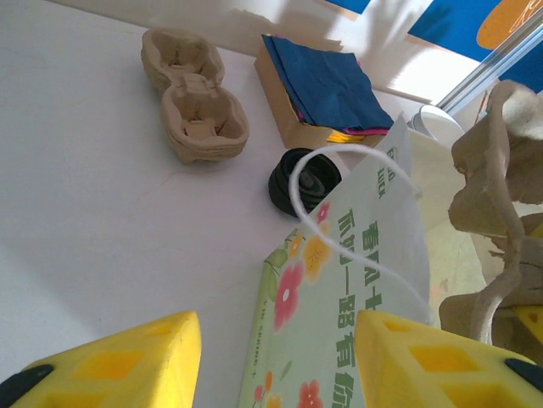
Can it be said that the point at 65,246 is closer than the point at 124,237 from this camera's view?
Yes

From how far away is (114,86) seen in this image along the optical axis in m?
0.470

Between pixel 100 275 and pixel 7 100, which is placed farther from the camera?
pixel 7 100

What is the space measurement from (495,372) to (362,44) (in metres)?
0.763

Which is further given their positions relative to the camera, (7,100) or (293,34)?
(293,34)

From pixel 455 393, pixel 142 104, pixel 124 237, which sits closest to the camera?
pixel 455 393

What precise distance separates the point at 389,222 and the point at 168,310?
25.9cm

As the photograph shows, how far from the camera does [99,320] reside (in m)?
0.319

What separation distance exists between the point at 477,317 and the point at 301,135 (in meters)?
0.415

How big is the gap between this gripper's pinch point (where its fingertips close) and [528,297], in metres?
0.139

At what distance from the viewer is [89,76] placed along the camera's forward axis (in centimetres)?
46.1

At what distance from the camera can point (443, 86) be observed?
2.837ft

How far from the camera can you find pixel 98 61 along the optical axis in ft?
1.574

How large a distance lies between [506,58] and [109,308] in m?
0.945

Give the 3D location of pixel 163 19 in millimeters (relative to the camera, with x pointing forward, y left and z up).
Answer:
(585, 192, 326)

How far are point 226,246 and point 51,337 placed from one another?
0.648ft

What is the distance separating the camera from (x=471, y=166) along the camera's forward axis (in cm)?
18.7

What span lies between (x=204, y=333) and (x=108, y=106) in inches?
12.65

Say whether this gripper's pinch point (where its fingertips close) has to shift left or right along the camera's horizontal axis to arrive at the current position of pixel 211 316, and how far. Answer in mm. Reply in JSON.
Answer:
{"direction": "left", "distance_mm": 68}

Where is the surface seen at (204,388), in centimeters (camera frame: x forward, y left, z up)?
(32.6, 6.7, -18.2)

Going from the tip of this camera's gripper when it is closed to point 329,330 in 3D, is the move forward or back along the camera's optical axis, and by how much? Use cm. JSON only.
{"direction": "forward", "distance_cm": 12.2}

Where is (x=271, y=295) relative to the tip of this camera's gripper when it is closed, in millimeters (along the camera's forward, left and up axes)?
(257, 2, -61)

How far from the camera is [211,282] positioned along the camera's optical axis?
38.4 cm

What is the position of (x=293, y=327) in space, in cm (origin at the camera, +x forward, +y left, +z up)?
(27.0, -1.8, -10.0)

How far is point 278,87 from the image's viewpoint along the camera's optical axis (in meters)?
0.548

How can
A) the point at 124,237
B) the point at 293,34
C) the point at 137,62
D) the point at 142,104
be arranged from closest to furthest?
the point at 124,237, the point at 142,104, the point at 137,62, the point at 293,34

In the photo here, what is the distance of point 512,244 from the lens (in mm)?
156
